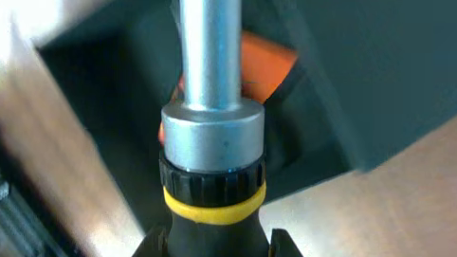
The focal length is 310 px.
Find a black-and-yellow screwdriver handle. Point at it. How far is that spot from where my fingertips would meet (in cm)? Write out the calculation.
Where the fingertips would meet: pixel (217, 244), depth ≈ 9.5 cm
Black-and-yellow screwdriver handle: pixel (217, 246), depth ≈ 7.5 cm
Ahead = object depth - fingertip depth = 7.5 - 9.5 = -2.0 cm
Right of the fingertips ≈ 0.0 cm
Down from the fingertips ≈ -0.7 cm
Distance = sqrt(ahead^2 + right^2 + down^2) = sqrt((-2.0)^2 + 0.0^2 + (-0.7)^2) = 2.1 cm
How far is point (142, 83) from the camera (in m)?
0.323
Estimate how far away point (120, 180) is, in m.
0.271
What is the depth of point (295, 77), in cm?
29.0
